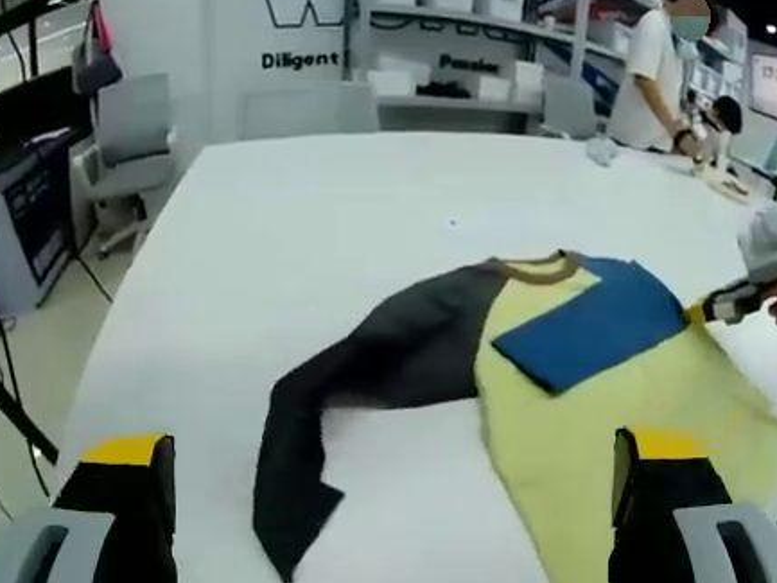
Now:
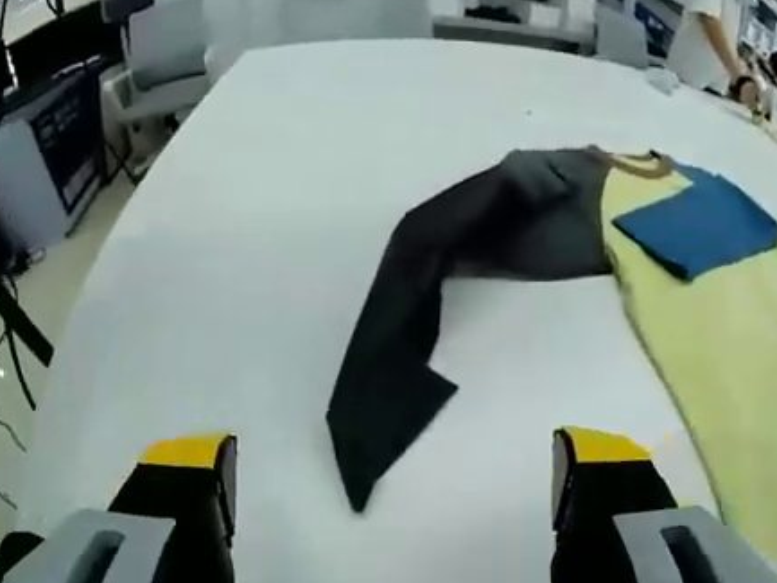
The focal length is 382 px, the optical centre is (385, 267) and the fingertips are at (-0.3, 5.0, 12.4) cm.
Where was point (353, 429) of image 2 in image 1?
[271, 519]
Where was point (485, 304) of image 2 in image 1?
[366, 429]
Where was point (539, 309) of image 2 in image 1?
[404, 434]
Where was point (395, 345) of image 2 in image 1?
[294, 465]
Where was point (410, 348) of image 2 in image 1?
[305, 468]
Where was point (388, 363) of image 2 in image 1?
[289, 478]
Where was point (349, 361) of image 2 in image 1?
[260, 474]
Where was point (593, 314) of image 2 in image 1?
[451, 437]
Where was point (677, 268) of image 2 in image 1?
[546, 383]
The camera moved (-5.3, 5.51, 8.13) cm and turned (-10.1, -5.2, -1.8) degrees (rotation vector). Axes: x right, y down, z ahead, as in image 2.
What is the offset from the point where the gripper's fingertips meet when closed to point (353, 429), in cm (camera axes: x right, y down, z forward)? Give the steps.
In image 1: (271, 519)
Lens distortion: too large to triangulate
Estimated depth ≈ 16.6 cm
Right of the camera ≈ -1.5 cm
Down from the camera ≈ 7.5 cm
From the fingertips = (right, down, depth) - fingertips = (-1.5, 7.5, 16.6) - (-0.3, 5.0, 12.4) = (-1.2, 2.5, 4.2) cm
Between the fingers? no
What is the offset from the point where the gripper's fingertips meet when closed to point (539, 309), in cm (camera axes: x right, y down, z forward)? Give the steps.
In image 1: (404, 434)
Lens distortion: small
Without the rotation = (404, 434) rotated by (10.1, 5.2, 1.8) degrees = (433, 361)
Shift in x = 433 - 539 = -106 px
Pixels from centre = 433 - 385 = 48 px
Depth = (focal length × move right - pixels from centre × move ahead) / shift = (382 × (-5.3) - 48 × 8.13) / (-106) = (-2024.6 - 390.24) / (-106) = -2414.84 / (-106) = 22.8 cm
Right of the camera ≈ 9.7 cm
Down from the camera ≈ 2.7 cm
From the fingertips = (right, down, depth) - fingertips = (9.7, 2.7, 22.8) - (-0.3, 5.0, 12.4) = (10.0, -2.3, 10.4) cm
Between the fingers? no
